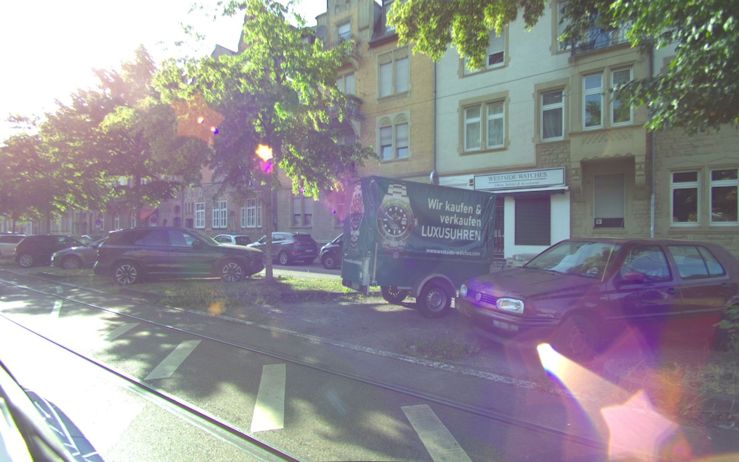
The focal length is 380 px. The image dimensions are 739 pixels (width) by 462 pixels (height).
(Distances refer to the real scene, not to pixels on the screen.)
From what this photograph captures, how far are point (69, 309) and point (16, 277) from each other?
903cm

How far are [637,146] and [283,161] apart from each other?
40.3ft

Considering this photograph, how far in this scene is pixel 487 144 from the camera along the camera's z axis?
696 inches

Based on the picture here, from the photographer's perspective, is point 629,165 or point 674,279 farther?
point 629,165

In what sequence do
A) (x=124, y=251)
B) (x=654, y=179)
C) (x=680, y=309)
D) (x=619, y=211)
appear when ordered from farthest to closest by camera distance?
1. (x=619, y=211)
2. (x=654, y=179)
3. (x=124, y=251)
4. (x=680, y=309)

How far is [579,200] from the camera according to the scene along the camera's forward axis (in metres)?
15.1

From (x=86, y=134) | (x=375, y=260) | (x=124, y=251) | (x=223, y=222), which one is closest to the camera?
(x=375, y=260)

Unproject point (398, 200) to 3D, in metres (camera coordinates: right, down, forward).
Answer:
(0.57, -0.48, 6.44)

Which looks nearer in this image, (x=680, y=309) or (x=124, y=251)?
(x=680, y=309)

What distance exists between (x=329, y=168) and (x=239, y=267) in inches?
163

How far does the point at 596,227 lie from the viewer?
49.3ft

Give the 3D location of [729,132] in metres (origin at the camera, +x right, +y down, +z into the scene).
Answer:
(12.07, -3.11, 12.65)

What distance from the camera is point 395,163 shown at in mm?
20306

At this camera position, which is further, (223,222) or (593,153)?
(223,222)

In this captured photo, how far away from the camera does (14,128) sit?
726 inches

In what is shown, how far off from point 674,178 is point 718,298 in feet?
37.8

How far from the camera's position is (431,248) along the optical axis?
21.8 feet

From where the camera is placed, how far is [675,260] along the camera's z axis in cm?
469

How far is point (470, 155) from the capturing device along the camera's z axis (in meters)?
17.9

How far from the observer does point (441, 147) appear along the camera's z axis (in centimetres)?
1879

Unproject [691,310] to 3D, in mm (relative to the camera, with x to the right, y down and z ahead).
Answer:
(3829, 923, 4491)

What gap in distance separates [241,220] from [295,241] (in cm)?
1061

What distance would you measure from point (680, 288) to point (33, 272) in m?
20.1
